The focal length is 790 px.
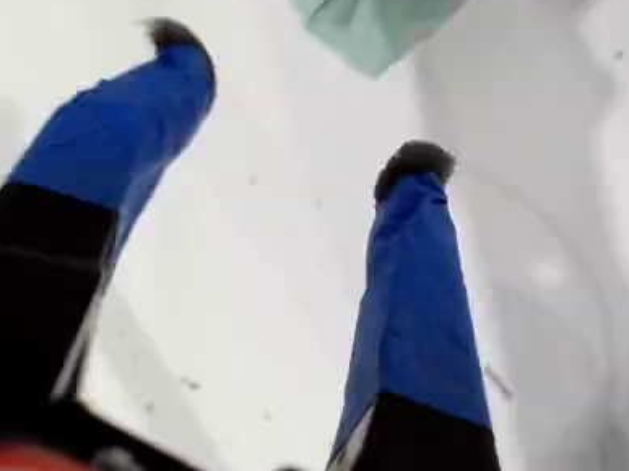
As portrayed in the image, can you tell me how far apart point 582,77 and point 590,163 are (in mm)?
35

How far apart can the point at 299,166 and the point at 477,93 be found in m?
0.10

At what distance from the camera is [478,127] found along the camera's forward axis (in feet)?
1.14

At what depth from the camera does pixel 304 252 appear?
40.9 cm

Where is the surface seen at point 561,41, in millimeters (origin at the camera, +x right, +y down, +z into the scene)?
(101, -79, 319)

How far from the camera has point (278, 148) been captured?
1.340 ft

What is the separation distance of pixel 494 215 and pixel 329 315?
107mm

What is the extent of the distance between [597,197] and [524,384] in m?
0.09

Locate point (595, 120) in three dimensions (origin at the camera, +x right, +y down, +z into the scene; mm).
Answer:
(115, -47, 319)

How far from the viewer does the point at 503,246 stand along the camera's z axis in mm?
347

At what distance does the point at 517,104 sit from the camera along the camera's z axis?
1.099 feet

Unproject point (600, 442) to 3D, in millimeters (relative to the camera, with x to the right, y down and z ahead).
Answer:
(128, 93, 347)

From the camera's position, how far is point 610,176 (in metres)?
0.32

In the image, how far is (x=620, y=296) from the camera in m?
0.32

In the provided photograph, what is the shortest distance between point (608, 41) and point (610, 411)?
0.16m

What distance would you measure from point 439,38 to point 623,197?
0.348ft

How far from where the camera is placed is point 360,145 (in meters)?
0.38

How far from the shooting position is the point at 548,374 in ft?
1.14
